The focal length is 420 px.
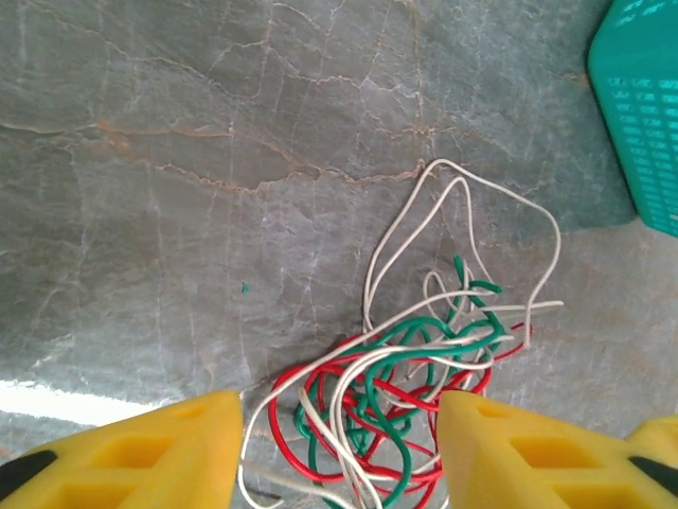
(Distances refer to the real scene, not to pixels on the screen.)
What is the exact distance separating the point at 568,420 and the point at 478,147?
0.904 feet

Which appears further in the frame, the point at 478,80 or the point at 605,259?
the point at 605,259

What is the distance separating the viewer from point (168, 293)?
0.432ft

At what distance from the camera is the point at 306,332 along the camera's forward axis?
0.549 feet

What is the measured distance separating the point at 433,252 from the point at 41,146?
160 millimetres

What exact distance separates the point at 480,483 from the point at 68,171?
11.9 cm

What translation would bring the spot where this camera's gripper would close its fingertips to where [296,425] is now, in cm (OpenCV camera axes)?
(-1.7, 3.6, 7.9)

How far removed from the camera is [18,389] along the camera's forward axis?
113 millimetres

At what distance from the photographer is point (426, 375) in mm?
220

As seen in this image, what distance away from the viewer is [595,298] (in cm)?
33.6

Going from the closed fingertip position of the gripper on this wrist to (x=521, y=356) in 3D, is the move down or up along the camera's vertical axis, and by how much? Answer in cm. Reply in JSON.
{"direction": "down", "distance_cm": 3.4}

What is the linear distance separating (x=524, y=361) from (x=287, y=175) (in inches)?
8.86

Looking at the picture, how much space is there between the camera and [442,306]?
0.711 feet

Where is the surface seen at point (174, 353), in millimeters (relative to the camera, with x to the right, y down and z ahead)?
(-52, 32, 137)

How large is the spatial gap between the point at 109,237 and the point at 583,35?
276mm

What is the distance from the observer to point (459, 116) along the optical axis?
0.639ft

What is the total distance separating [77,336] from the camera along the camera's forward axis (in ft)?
0.389

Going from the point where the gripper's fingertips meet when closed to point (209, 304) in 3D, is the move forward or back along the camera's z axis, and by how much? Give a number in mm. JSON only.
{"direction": "forward", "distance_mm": 47}

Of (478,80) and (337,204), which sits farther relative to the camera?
(478,80)

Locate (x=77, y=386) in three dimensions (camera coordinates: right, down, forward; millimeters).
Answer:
(-75, 38, 121)

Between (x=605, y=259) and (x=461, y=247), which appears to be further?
(x=605, y=259)

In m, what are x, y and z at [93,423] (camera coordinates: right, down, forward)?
(-0.073, 0.051, 0.126)

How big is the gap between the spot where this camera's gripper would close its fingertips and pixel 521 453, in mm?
38

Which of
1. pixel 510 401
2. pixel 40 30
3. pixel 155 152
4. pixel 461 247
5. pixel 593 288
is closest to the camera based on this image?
pixel 40 30

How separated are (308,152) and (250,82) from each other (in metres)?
0.031

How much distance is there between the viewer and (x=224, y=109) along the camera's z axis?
130 millimetres

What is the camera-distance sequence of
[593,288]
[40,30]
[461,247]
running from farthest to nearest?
1. [593,288]
2. [461,247]
3. [40,30]
